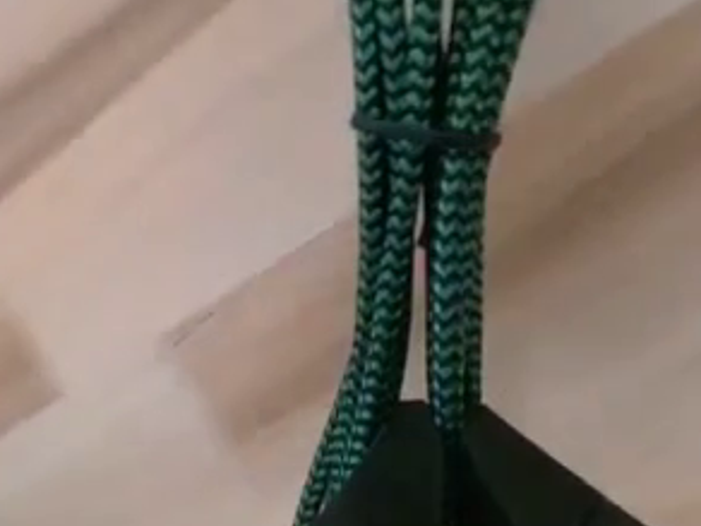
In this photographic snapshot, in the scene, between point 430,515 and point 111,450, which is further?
point 111,450

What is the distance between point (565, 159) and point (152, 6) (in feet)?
0.26

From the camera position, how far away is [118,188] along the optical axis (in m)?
0.15

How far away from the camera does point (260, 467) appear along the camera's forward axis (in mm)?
161

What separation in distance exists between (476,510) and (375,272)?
0.03 metres

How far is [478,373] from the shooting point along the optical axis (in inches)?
3.98

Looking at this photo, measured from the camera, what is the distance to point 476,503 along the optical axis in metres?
0.08

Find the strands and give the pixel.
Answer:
(430, 361)

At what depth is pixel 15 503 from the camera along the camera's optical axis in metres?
0.18

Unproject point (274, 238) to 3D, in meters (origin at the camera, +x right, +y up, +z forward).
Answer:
(-0.014, 0.004, 0.148)

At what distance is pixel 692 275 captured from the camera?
0.421ft

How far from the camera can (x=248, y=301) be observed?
0.15m

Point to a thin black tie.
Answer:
(421,130)

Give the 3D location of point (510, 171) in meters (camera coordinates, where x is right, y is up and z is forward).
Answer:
(0.027, 0.015, 0.133)

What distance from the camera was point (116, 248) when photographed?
0.516 ft

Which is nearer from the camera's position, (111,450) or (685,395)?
(685,395)

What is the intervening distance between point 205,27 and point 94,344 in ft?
0.23

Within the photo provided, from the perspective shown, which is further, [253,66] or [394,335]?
[253,66]

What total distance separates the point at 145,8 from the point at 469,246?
0.08 m
